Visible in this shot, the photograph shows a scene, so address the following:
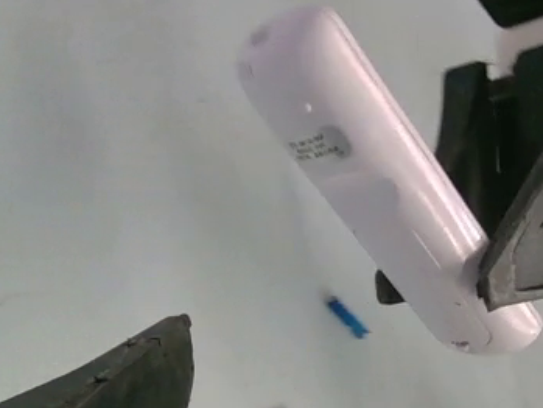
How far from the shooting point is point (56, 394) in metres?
0.101

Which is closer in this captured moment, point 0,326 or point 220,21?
point 0,326

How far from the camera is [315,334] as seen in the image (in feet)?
1.714

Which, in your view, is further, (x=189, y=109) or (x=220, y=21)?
(x=220, y=21)

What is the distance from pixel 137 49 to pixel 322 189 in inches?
13.45

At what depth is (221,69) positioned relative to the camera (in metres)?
0.562

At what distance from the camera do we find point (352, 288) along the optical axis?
55.9 cm

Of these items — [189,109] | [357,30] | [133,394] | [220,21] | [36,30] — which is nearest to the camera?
[133,394]

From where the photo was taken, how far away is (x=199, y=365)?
45.8cm

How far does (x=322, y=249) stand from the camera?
557 mm

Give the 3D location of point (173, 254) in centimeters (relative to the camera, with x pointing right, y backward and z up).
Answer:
(-6.5, -47.7, -3.5)

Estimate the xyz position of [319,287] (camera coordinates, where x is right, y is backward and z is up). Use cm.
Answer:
(4.0, -54.1, -6.8)

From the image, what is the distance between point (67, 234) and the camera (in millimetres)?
441

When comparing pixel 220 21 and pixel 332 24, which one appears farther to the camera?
pixel 220 21

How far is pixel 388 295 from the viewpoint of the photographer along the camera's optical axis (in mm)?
250

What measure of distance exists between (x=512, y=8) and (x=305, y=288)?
29.6 cm

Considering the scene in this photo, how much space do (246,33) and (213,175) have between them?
5.75 inches

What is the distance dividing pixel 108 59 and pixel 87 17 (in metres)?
0.033

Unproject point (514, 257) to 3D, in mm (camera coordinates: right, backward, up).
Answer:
(82, -217, -18)

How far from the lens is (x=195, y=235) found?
49.2 cm

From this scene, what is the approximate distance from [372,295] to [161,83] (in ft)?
0.794

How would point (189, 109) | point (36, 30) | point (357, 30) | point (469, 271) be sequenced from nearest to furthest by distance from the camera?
point (469, 271) → point (36, 30) → point (189, 109) → point (357, 30)

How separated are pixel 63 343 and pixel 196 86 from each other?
8.83 inches
